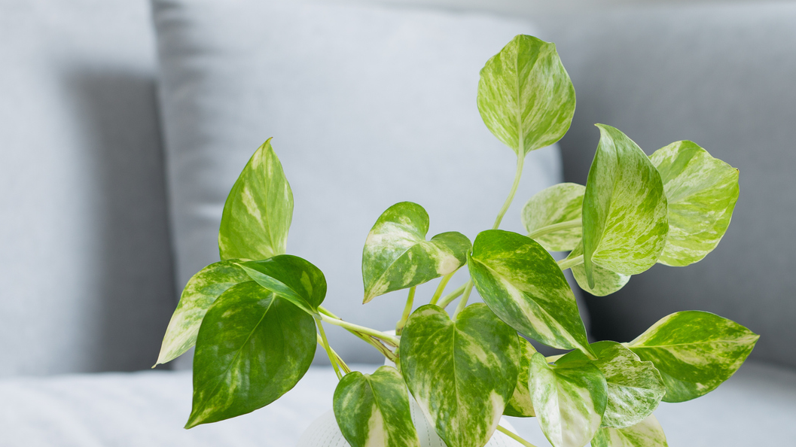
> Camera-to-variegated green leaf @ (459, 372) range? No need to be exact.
The estimated depth of the variegated green leaf @ (459, 372) from the camera is 42 inches.
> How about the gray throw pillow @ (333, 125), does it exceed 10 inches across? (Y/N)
Y
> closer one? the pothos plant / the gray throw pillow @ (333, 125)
From the camera's viewpoint, the closer of the pothos plant and the gray throw pillow @ (333, 125) is the pothos plant.
